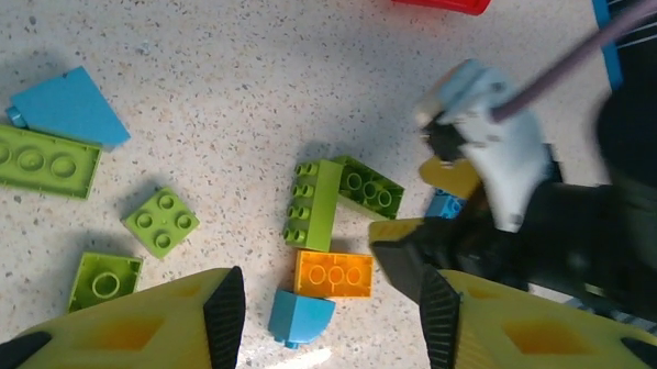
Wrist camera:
The way the blue lego at pixel x=65, y=107 must go, vertically in the frame, to land at the long green brick at pixel x=313, y=205 is down.
The horizontal direction the blue lego at pixel x=65, y=107 must move in the image to reach the long green brick at pixel x=313, y=205 is right.
